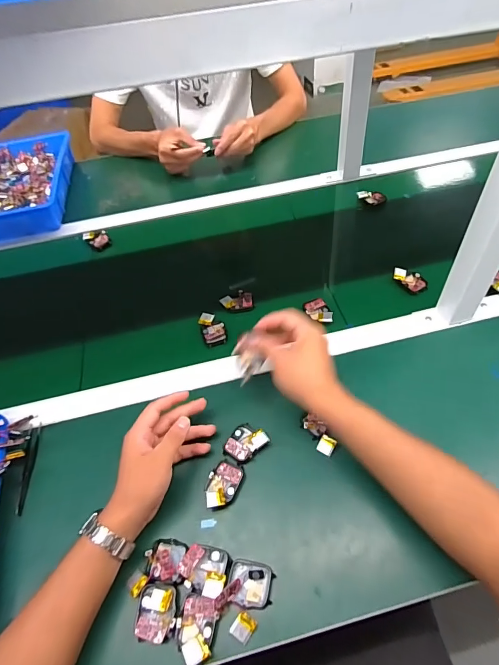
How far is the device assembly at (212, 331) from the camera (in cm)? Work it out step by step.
Endpoints: (209, 313), (209, 346)
Real size ≈ 5.3 cm
Apparent size = 346 − 313 = 33 px
Focal length ≈ 380 px
Distance from the camera = focal length × real size / apparent size = 380 × 5.3 / 33 = 61.0 cm
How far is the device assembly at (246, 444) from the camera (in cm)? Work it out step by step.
Endpoints: (232, 458), (261, 429)
Real size ≈ 5.2 cm
Apparent size = √((261 − 232)² + (458 − 429)²) = 41 px
Distance from the camera = focal length × real size / apparent size = 380 × 5.2 / 41 = 48.2 cm
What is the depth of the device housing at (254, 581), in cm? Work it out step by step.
Endpoints: (248, 560), (248, 609)
Real size ≈ 5.1 cm
Apparent size = 609 − 560 = 49 px
Distance from the camera = focal length × real size / apparent size = 380 × 5.1 / 49 = 39.6 cm
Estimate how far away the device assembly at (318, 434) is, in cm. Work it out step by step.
Endpoints: (304, 415), (332, 453)
Real size ≈ 6.0 cm
Apparent size = √((332 − 304)² + (453 − 415)²) = 47 px
Distance from the camera = focal length × real size / apparent size = 380 × 6.0 / 47 = 48.5 cm
